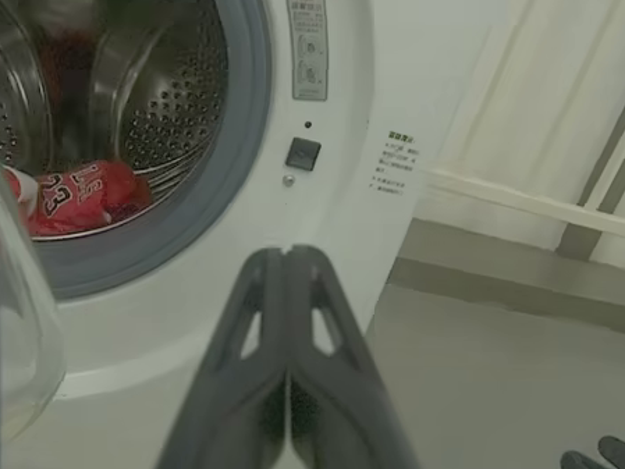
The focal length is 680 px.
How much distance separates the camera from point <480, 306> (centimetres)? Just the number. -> 152.9
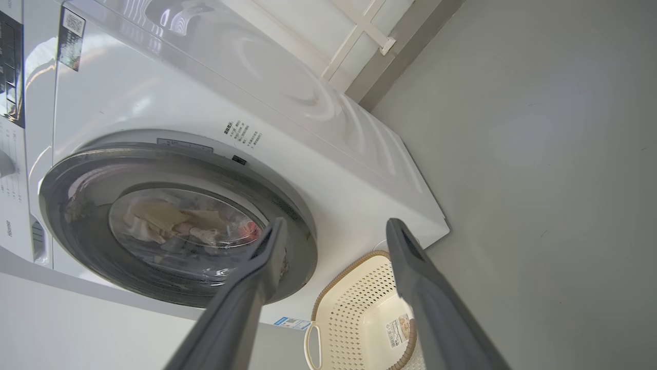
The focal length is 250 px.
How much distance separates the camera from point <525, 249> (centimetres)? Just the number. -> 43.5
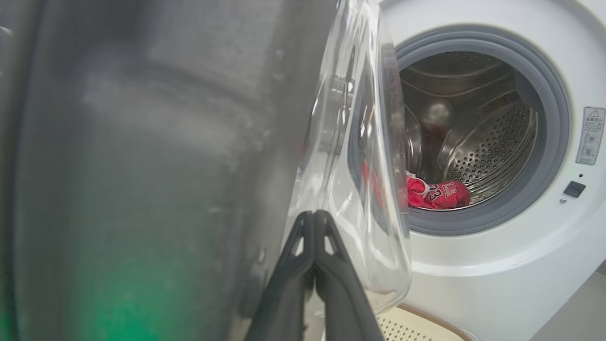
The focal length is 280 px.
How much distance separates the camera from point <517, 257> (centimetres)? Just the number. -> 43.3
